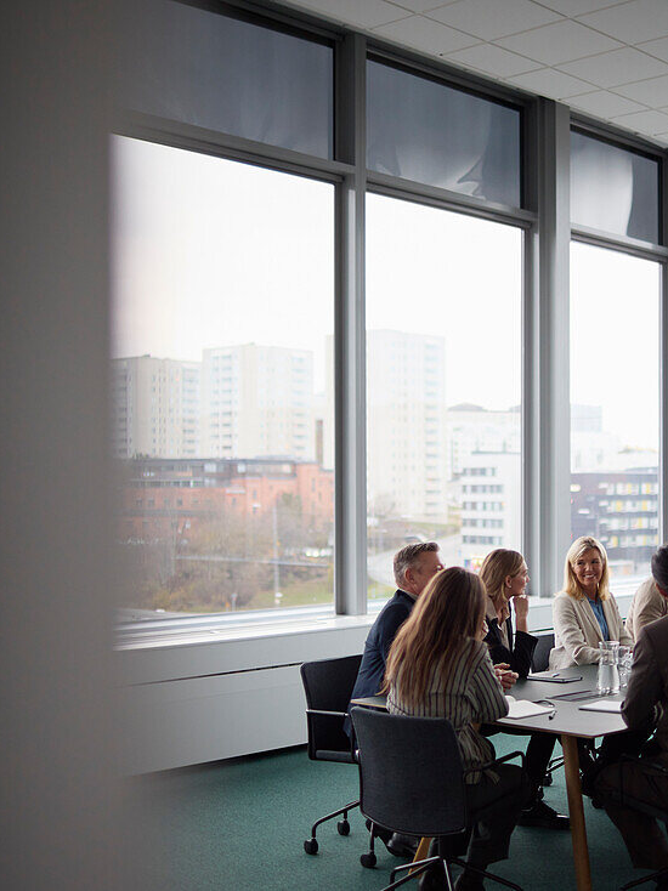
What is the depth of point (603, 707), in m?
3.953
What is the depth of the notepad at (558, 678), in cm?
456.2
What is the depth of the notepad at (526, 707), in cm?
390.4
